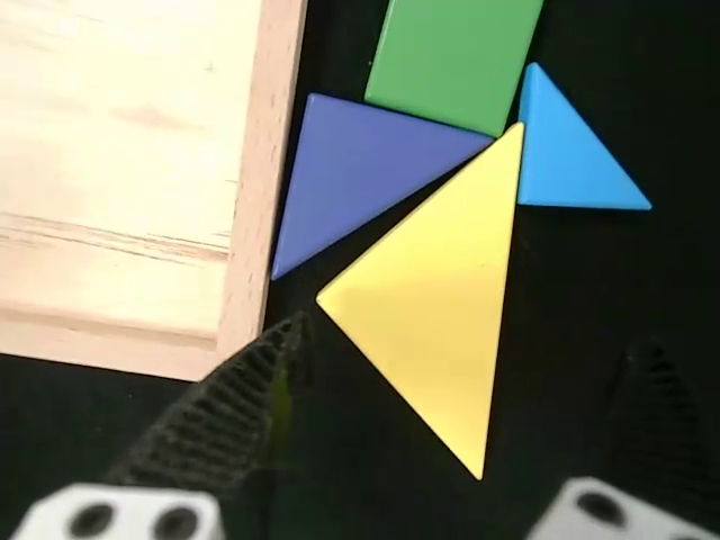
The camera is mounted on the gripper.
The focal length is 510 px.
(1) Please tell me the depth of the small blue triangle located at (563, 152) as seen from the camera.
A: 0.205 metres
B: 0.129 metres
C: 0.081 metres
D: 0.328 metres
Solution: B
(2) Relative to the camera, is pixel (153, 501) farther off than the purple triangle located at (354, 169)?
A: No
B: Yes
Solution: A
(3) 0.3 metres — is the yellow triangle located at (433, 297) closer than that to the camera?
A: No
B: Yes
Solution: B
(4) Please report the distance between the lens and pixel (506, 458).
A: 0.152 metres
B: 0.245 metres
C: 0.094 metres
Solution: A
